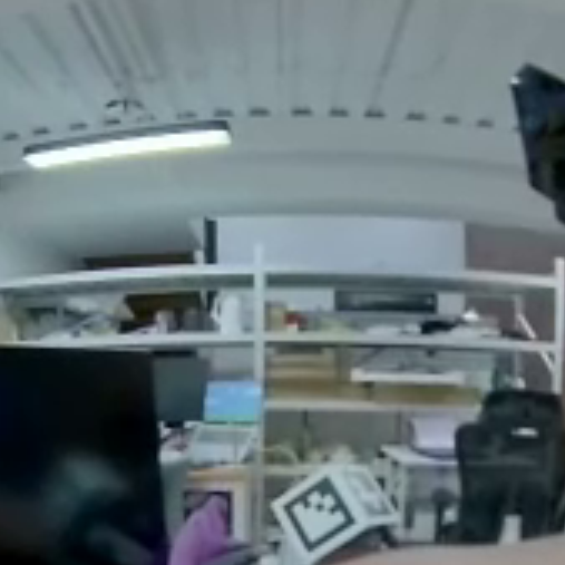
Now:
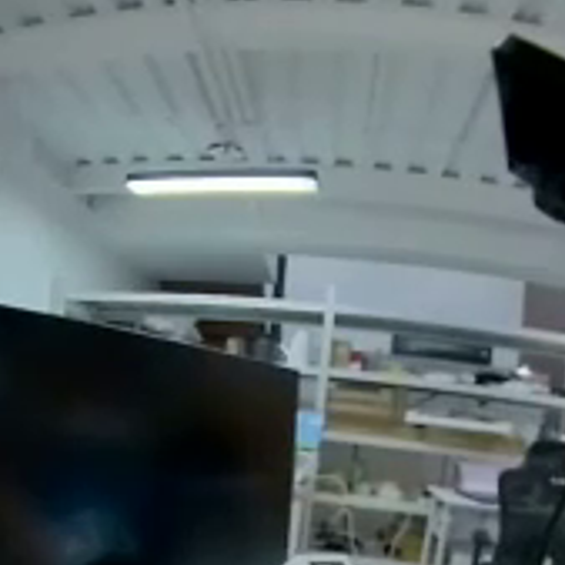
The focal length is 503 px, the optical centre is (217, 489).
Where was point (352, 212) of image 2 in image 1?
[274, 163]
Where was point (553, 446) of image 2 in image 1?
[510, 393]
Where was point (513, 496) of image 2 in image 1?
[471, 449]
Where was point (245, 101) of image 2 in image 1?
[143, 55]
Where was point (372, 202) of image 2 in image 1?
[295, 151]
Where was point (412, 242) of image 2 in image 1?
[341, 190]
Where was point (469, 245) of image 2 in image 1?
[401, 188]
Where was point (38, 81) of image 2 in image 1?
out of view
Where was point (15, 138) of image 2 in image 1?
out of view
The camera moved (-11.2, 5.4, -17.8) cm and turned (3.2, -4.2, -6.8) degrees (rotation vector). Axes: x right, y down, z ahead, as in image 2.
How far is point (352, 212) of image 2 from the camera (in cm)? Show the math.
Match in image 1: (274, 163)
Lens distortion: too large to triangulate
Estimated depth ≈ 319.2 cm
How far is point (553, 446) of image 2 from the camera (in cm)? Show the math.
Match in image 1: (510, 393)
Lens distortion: too large to triangulate
Estimated depth ≈ 187.7 cm
